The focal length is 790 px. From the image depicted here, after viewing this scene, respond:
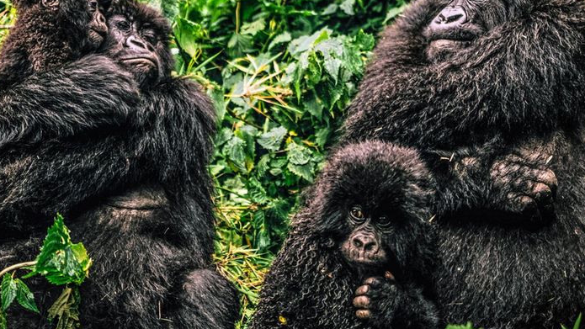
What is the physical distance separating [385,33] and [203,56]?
1544mm

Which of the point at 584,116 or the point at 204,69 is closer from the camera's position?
the point at 584,116

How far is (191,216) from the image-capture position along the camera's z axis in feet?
13.3

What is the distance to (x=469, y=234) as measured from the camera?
377 cm

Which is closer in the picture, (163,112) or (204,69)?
(163,112)

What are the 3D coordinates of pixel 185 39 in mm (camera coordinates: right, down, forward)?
(-717, -841, 5268)

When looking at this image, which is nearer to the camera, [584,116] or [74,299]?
[74,299]

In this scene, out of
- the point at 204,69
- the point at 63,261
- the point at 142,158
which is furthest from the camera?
the point at 204,69

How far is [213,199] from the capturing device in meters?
4.45

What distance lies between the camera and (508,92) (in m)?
3.88

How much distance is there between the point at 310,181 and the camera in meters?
4.90

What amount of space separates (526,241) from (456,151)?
551mm

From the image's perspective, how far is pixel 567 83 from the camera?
3.94 metres

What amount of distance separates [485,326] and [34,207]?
2.16 m

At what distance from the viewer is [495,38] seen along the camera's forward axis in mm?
4045

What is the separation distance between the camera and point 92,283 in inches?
141

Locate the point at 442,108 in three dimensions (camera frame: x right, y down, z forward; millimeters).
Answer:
(745, -281, 3941)

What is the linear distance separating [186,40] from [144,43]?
110cm

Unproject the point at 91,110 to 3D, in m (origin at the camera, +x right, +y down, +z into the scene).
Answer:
(-0.96, -0.26, 3.74)

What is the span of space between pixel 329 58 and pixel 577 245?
1902 mm

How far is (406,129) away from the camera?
401 cm

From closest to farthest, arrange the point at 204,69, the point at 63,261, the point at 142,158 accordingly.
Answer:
the point at 63,261, the point at 142,158, the point at 204,69

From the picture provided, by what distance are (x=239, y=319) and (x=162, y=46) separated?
1.53 metres
